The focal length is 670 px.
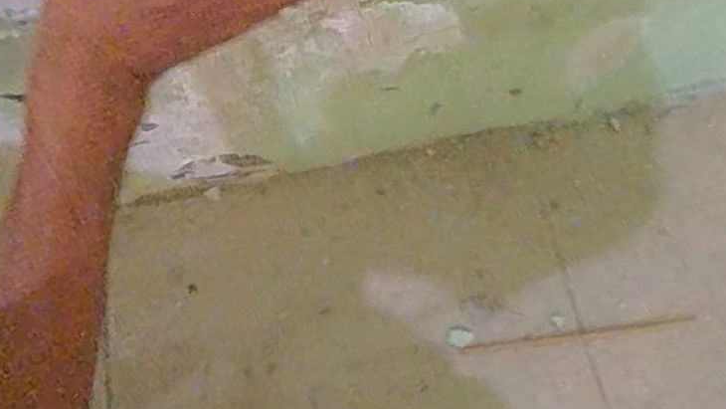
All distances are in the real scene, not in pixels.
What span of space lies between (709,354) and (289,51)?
1.374ft

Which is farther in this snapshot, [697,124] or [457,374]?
[697,124]

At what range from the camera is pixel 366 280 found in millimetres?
593

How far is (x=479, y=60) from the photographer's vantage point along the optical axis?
50.4cm

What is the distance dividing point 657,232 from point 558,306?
11.8 cm

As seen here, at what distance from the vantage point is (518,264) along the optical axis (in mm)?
590

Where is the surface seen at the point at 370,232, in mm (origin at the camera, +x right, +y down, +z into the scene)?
(7, 25, 606)

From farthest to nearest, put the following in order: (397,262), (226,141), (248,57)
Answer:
1. (397,262)
2. (226,141)
3. (248,57)

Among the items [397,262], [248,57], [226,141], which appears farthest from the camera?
[397,262]

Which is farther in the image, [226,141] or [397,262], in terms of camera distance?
[397,262]

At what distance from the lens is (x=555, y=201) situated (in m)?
0.612

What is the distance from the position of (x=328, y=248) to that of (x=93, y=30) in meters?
0.351

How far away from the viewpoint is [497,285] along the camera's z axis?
1.908 ft

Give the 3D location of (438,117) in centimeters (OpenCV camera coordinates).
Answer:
(6.5, -7.5, 57.8)

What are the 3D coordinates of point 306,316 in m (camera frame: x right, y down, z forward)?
(-0.049, 0.098, 0.585)

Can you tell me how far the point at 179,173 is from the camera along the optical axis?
58.0cm

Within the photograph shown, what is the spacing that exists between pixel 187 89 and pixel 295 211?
18.4cm

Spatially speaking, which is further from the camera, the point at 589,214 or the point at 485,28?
the point at 589,214

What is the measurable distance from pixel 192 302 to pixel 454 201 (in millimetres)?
250

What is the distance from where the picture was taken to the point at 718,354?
0.557 m

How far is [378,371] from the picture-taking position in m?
0.566

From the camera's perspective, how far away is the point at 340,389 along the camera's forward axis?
22.10 inches
